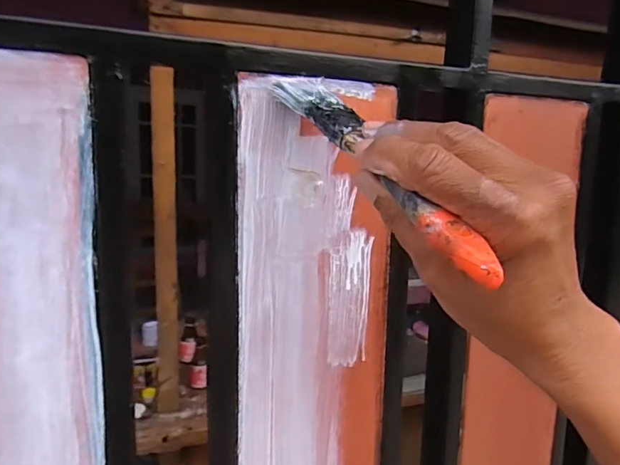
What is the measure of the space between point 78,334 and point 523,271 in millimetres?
229

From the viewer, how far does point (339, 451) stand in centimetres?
34.9

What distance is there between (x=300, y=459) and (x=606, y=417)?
207 mm

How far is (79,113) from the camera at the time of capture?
0.862 ft

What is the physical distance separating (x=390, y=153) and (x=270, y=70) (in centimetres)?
12.0

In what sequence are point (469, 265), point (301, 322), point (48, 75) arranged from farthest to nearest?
point (301, 322) → point (48, 75) → point (469, 265)

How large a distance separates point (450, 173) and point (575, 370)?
0.326 feet

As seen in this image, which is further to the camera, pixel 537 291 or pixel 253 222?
pixel 253 222

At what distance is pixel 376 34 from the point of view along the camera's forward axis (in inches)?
49.49

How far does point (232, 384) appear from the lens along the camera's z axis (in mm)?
317

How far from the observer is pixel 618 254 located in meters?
0.405

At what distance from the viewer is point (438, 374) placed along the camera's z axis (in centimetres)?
38.2

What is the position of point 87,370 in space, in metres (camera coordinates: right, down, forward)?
(-0.116, 0.073, 0.289)

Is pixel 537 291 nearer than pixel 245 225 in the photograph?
Yes

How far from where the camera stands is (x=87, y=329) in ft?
0.936

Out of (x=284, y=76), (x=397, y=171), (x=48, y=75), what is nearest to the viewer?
(x=397, y=171)

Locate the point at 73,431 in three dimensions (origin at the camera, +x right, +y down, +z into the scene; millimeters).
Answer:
(-125, 107, 294)

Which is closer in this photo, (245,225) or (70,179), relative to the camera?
(70,179)

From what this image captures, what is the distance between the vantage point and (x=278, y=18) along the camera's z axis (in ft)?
4.027

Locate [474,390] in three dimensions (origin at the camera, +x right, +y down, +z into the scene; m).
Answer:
(0.127, 0.121, 0.376)

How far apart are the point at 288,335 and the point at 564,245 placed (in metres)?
0.185

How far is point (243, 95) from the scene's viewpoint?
0.283 metres

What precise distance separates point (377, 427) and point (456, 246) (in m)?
0.224
